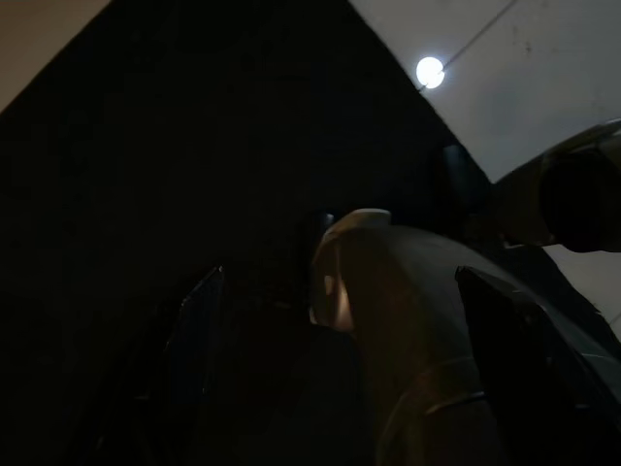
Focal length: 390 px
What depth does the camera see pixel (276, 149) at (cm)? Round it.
It's about 61 centimetres away.

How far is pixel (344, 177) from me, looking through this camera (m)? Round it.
Estimated at 0.63 metres.

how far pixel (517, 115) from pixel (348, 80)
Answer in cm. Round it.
Around 28 centimetres, point to point.

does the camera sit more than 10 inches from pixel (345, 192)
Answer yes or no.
yes

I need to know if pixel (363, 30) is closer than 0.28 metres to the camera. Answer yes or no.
no

